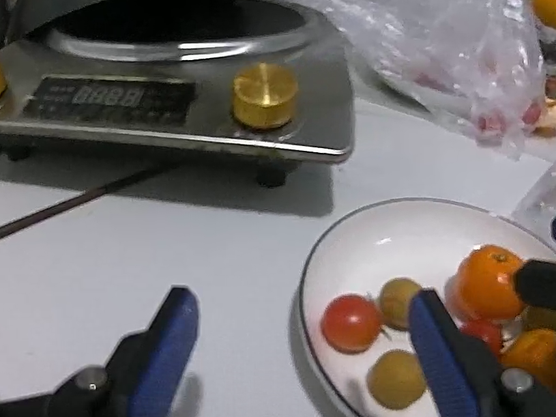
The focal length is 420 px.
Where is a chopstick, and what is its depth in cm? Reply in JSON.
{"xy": [88, 196], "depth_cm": 27.6}
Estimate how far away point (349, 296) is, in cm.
19.4
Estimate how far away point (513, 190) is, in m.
0.353
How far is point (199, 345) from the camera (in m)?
0.197
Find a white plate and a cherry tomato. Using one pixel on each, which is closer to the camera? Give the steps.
White plate: at (417, 239), depth ≈ 25.6 cm
Cherry tomato: at (353, 319), depth ≈ 18.6 cm
Comparison: 18.6 < 25.6
Closer to the camera: cherry tomato
